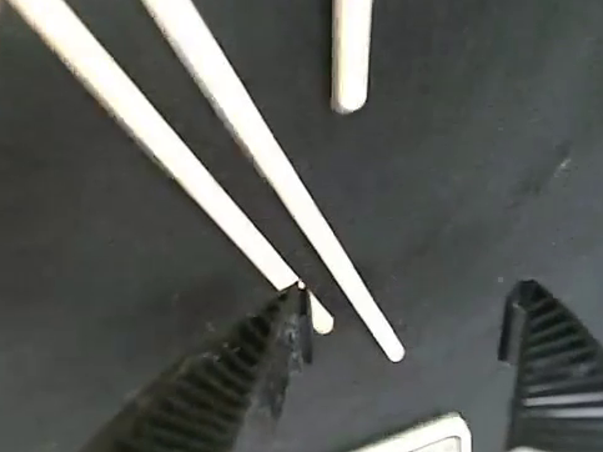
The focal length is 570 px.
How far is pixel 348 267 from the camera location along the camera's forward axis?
0.523 ft

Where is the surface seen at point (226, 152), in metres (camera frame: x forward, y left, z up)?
(0.117, 0.015, 0.015)

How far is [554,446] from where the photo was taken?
0.262ft

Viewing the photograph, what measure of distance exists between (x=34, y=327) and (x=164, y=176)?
52 mm

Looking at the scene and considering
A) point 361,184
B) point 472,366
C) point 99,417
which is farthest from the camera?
point 472,366

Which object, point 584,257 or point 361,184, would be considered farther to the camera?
point 584,257

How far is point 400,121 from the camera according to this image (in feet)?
0.41

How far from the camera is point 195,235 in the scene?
0.13 metres

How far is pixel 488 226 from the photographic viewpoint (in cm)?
16.7

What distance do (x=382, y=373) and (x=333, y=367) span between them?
0.085 ft

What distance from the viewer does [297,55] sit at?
105mm

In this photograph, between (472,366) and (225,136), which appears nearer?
(225,136)

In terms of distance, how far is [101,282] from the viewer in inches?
5.23

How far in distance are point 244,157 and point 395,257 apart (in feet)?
0.21

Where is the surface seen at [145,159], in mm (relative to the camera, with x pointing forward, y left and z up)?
(112, 30, 13)

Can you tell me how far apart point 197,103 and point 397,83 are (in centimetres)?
4.2

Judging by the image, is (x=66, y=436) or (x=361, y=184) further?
(x=66, y=436)

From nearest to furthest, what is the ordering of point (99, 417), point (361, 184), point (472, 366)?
point (361, 184) → point (99, 417) → point (472, 366)

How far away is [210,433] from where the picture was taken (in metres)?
0.09

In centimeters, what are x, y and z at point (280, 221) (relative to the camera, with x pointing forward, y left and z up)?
(13.7, 0.5, 0.1)

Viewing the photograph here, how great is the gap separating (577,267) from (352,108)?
13.4cm

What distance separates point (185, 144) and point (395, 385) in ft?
0.50

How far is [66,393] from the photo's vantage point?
0.16 meters
